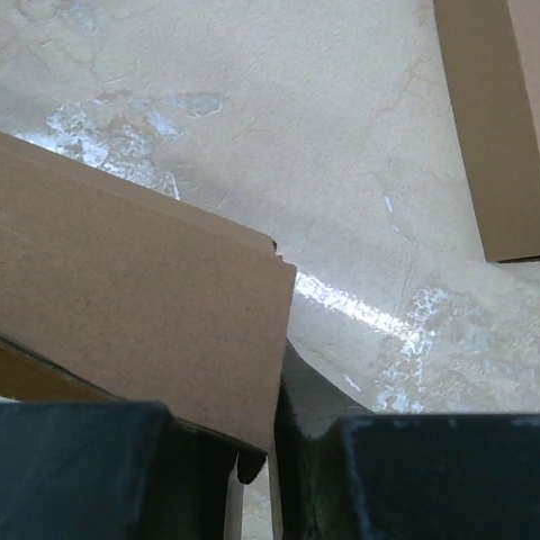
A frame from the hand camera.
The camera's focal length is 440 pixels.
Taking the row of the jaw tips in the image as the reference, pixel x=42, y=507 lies below it.
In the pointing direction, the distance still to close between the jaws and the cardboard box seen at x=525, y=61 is 11.9 cm.
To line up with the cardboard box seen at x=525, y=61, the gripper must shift right.
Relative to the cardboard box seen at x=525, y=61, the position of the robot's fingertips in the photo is lower.
